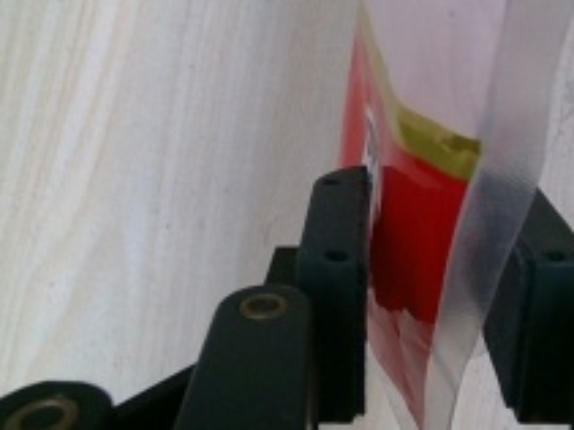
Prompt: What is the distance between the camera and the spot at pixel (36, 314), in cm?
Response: 24.0 cm.

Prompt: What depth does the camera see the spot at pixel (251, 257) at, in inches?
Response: 8.9 in.

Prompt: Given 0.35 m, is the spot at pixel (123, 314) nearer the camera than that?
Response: Yes.

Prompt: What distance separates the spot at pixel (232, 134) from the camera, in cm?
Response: 23.3 cm.

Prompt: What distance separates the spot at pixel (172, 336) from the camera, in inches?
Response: 9.1 in.

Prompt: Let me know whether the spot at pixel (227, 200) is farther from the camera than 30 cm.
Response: No.

